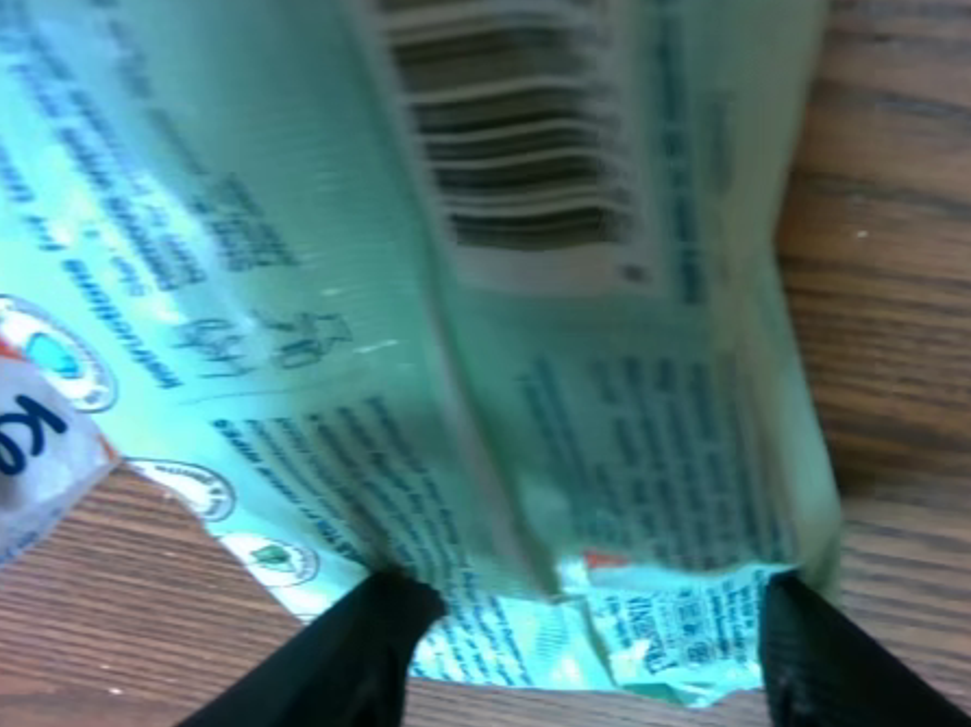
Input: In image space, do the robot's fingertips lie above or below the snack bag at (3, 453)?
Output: below
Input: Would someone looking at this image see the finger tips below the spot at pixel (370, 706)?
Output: no
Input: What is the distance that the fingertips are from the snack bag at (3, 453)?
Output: 8.2 cm
